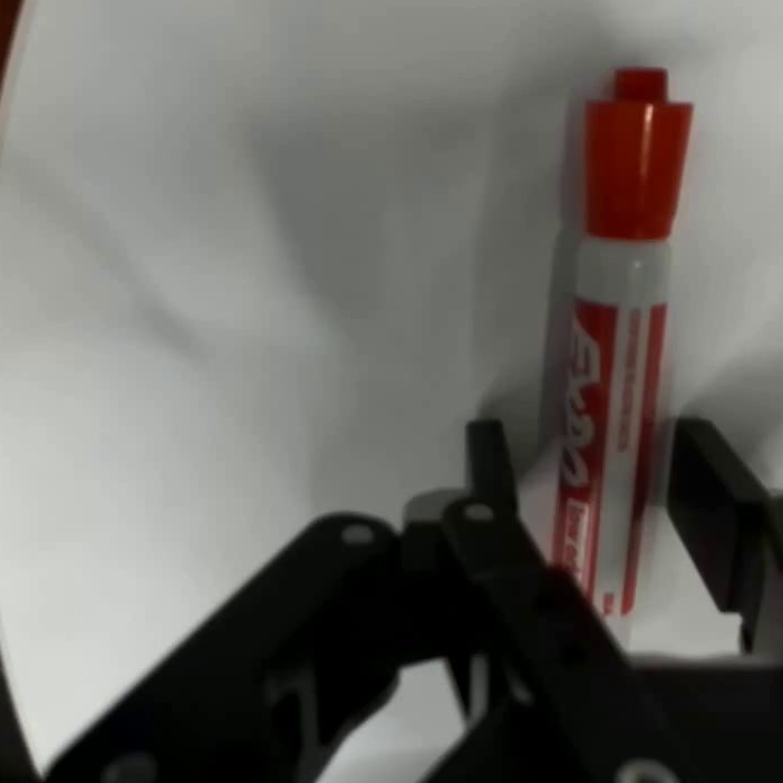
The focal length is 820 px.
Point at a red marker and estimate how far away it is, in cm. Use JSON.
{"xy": [636, 123], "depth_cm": 13.2}
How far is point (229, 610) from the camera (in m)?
0.10
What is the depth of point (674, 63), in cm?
14.2
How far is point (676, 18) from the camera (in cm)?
13.9
